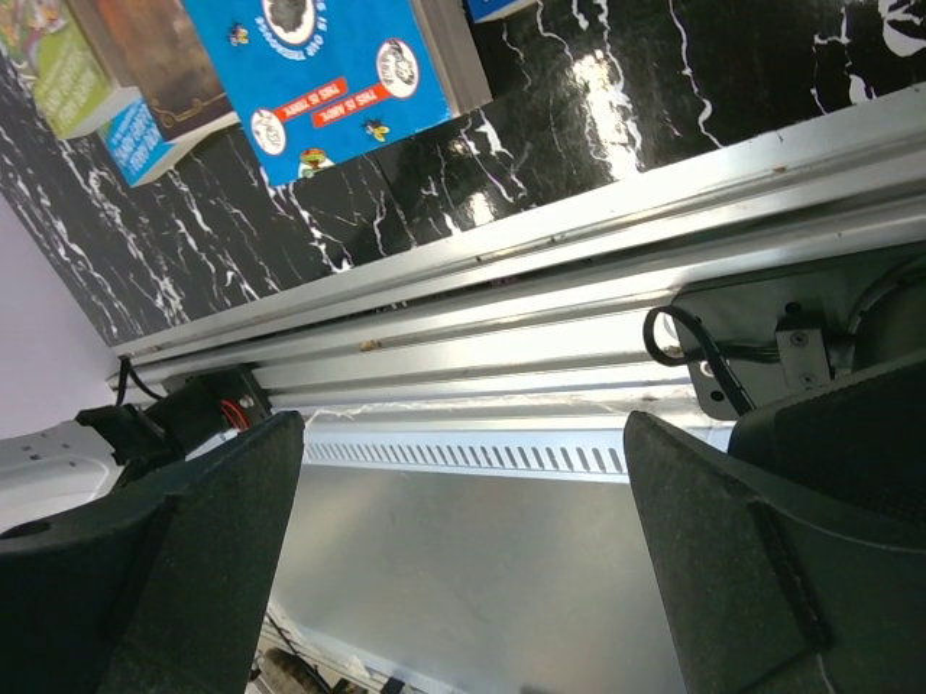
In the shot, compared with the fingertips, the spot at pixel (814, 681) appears lower.
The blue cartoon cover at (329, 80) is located 7.6 inches from the end effector's fingertips.
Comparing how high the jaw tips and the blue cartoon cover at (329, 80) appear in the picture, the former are lower.
